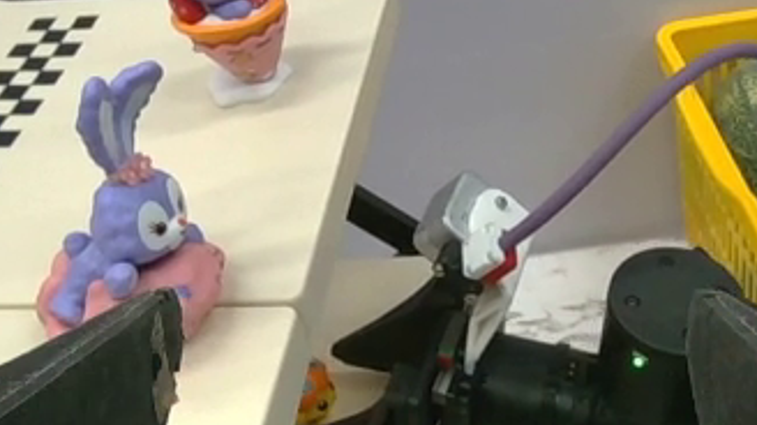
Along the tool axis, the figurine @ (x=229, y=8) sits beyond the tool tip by 22 centimetres.
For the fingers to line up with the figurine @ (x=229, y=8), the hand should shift 9 centimetres left.
